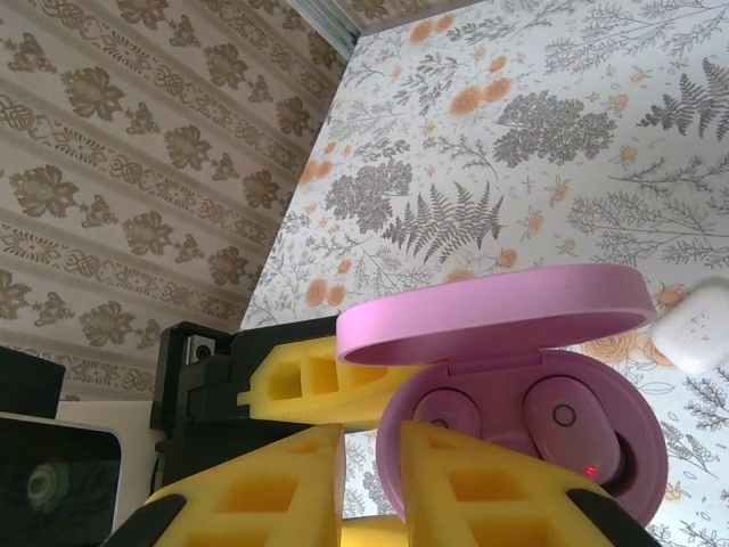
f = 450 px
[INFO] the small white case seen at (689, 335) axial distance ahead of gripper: 0.180 m
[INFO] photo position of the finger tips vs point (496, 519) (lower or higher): higher
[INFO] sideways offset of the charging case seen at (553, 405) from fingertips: right 0.039 m
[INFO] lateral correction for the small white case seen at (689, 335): right
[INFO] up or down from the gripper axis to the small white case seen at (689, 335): down
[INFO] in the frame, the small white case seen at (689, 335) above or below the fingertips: above
